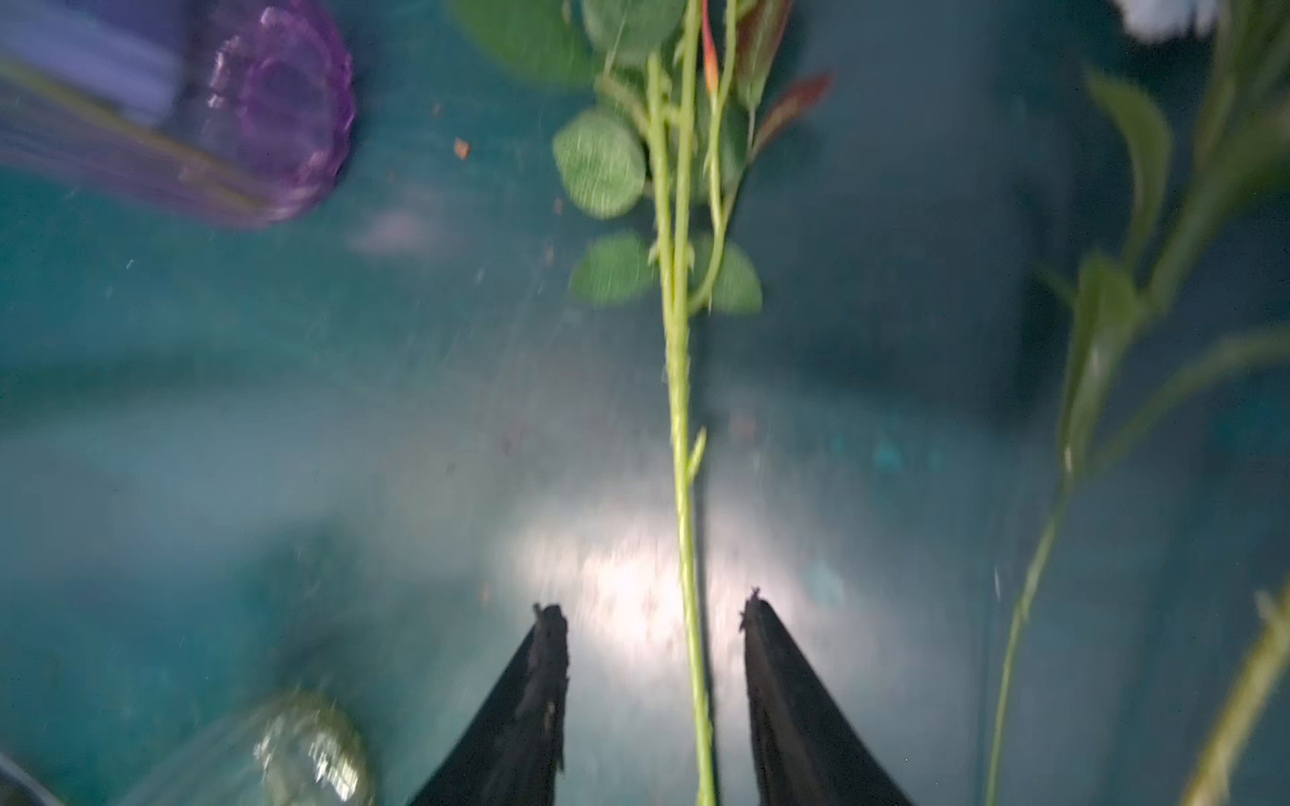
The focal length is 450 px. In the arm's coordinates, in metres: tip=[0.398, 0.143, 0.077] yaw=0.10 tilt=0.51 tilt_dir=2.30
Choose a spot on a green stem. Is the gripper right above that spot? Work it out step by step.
Green stem: pixel (1068, 485)
Where the gripper would land: (709, 524)
Gap right in the picture ≈ 0.102 m
Gap up in the picture ≈ 0.022 m
Picture right, in the arm's axes = (cos(yaw), sin(yaw)) = (cos(0.10), sin(0.10)) = (0.995, 0.100)
Picture up, in the arm's axes = (-sin(yaw), cos(yaw)) = (-0.100, 0.995)
Move = gap right × picture right + gap up × picture up = 0.102 × (0.995, 0.100) + 0.022 × (-0.100, 0.995) = (0.099, 0.032) m
Goal = tip + move = (0.398, 0.143) + (0.099, 0.032) = (0.497, 0.175) m
Distance to move = √(0.099² + 0.032²) = 0.104 m
Lined up (within 0.02 m)? 0.104 ≥ 0.02, so no
